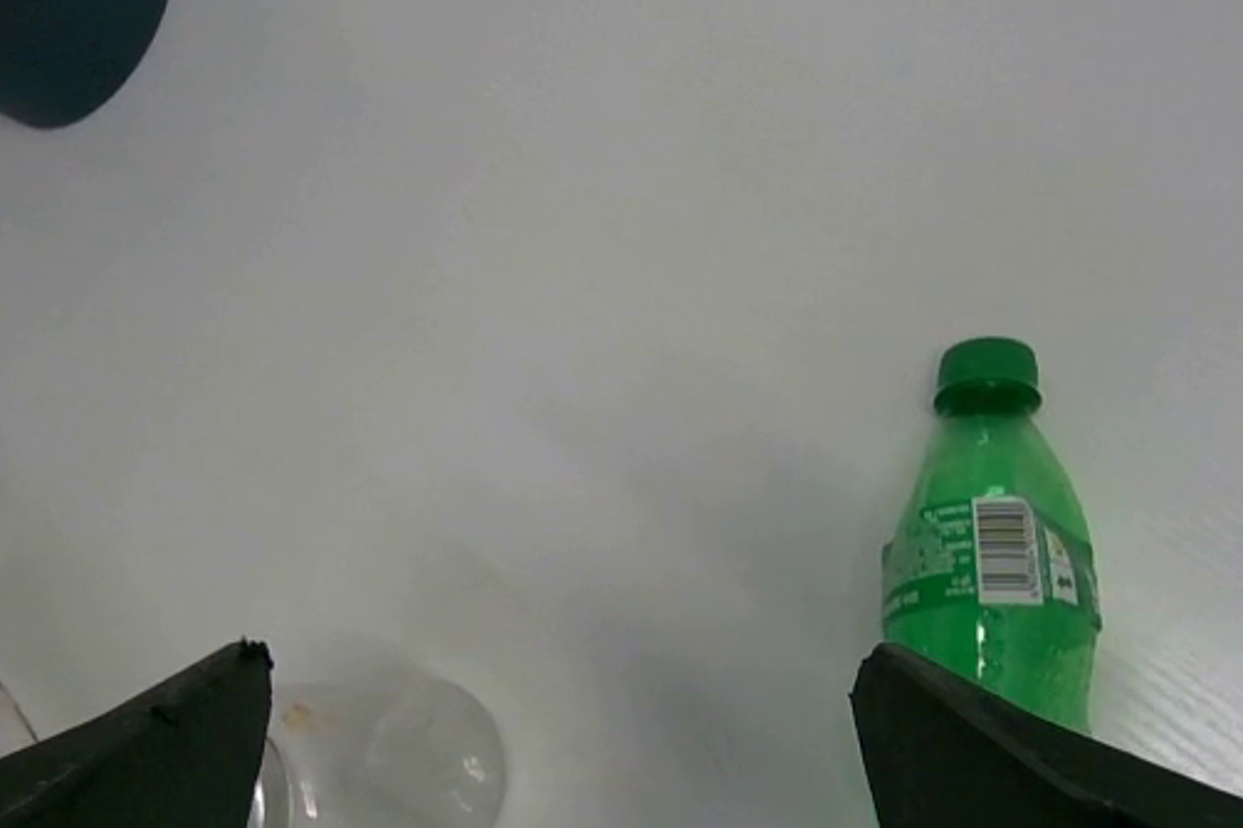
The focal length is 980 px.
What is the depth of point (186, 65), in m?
0.53
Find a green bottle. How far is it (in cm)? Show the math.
Pixel: (989, 567)
Opposite edges: (895, 535), (1088, 535)
Span in pixels = 1088 - 895 = 193 px
Physical span ~ 5.7 cm
Distance from the camera = focal length * physical span / span in pixels = 980 * 5.7 / 193 = 28.9 cm
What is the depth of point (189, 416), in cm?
49.1
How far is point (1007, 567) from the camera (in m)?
0.27
